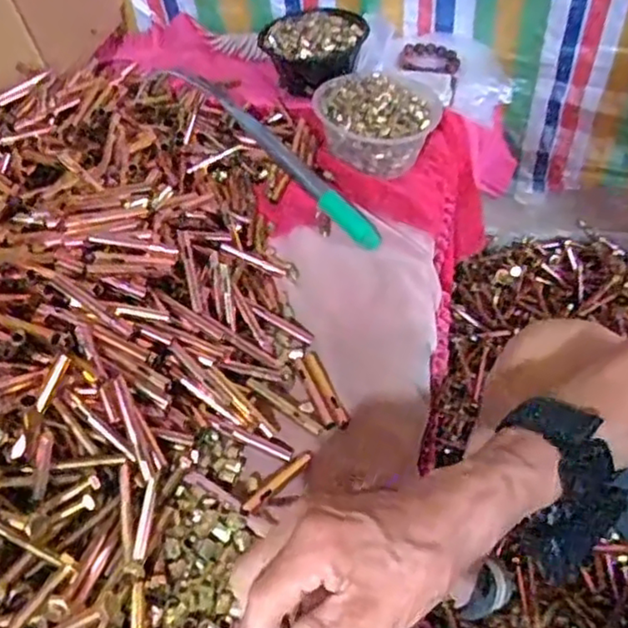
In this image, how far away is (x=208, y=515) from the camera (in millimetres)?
504

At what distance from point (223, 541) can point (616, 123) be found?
95.6 cm

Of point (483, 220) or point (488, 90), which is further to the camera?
point (483, 220)

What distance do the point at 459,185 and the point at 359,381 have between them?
1.538 feet

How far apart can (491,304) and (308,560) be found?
2.989 ft

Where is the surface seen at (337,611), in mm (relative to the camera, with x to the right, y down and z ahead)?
(12, 159, 356)

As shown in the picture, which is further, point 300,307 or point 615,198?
point 615,198

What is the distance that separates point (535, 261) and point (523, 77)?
335 mm

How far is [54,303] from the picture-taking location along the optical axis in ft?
1.803

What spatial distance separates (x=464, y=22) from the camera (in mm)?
1054

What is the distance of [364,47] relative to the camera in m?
0.970

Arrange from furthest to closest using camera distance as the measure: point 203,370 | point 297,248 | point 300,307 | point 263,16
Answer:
point 263,16 → point 297,248 → point 300,307 → point 203,370

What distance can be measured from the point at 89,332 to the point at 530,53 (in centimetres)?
90.2

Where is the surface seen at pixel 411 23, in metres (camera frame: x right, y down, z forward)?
(0.166, -0.495, 1.087)

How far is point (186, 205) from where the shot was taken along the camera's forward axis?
711mm

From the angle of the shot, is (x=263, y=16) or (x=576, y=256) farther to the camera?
(x=576, y=256)

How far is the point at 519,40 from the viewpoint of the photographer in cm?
107.4

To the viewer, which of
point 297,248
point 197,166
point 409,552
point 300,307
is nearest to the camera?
point 409,552

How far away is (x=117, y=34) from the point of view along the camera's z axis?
114.4 centimetres

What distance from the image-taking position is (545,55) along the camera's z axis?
3.489 feet

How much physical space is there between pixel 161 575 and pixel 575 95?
1050 millimetres

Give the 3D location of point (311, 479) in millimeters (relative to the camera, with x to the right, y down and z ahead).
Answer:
(-2, 139, 556)

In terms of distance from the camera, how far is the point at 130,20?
1.124 m
